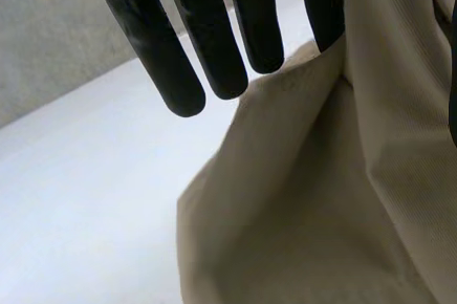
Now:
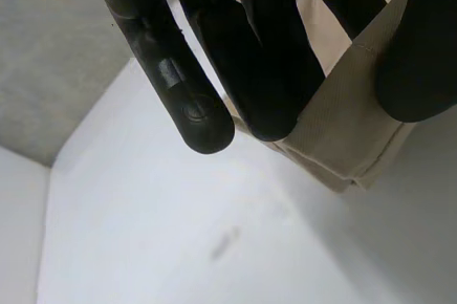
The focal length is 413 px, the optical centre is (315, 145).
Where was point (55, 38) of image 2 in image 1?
[29, 30]
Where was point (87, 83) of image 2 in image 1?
[43, 84]
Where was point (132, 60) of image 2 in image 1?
[100, 79]
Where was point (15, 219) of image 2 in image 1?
out of view
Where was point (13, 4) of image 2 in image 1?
out of view
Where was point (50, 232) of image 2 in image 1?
out of view
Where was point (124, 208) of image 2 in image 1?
[8, 247]
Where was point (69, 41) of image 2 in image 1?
[43, 38]
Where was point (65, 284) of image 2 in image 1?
out of view
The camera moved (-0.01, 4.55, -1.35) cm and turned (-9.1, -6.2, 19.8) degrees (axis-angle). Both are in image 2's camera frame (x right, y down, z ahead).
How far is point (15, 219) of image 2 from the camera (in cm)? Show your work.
Match in image 1: out of view, so can't triangulate
Estimated depth ~ 55.7 cm
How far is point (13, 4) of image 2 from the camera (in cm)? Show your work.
Match in image 1: out of view, so can't triangulate
Estimated depth ~ 61.9 cm
